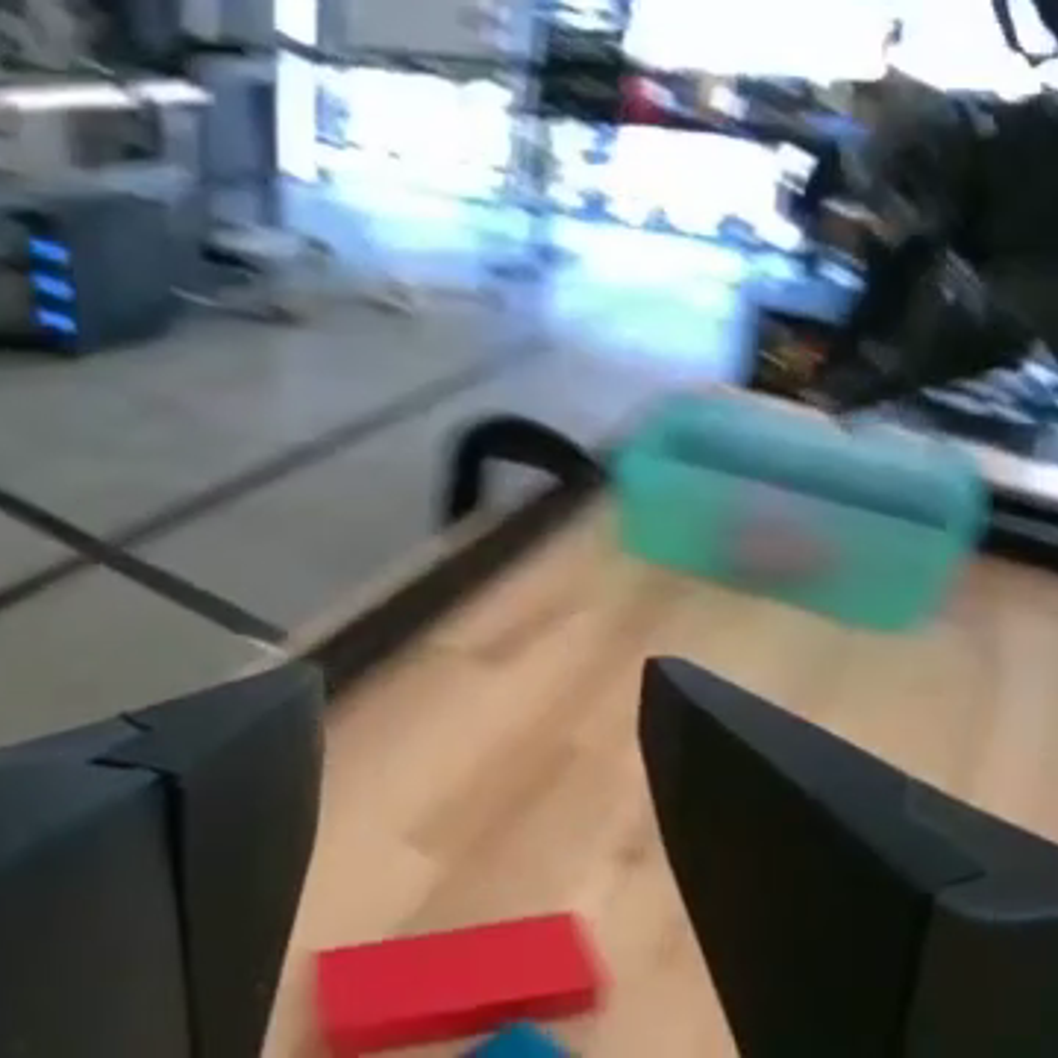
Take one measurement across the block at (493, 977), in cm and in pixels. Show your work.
Actual size ≈ 8.9 cm
Opposite edges: (319, 1006), (595, 961)
Size in the image = sqrt((595 - 319)^2 + (1006 - 961)^2) = 280 px
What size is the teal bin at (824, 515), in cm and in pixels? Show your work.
Actual size ≈ 18.2 cm
Opposite edges: (619, 463), (972, 552)
Size in the image = sqrt((972 - 619)^2 + (552 - 463)^2) = 364 px
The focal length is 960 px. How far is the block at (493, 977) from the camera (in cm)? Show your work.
Distance from the camera = focal length * actual size / size in the image = 960 * 8.9 / 280 = 30.5 cm
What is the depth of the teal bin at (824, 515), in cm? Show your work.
Distance from the camera = focal length * actual size / size in the image = 960 * 18.2 / 364 = 48.0 cm
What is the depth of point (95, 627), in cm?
201.8
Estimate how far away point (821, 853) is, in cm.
6.8
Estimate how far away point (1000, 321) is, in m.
0.386
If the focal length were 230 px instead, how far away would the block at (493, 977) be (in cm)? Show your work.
Distance from the camera = focal length * actual size / size in the image = 230 * 8.9 / 280 = 7.3 cm
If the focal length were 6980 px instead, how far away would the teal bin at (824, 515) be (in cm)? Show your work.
Distance from the camera = focal length * actual size / size in the image = 6980 * 18.2 / 364 = 349.0 cm
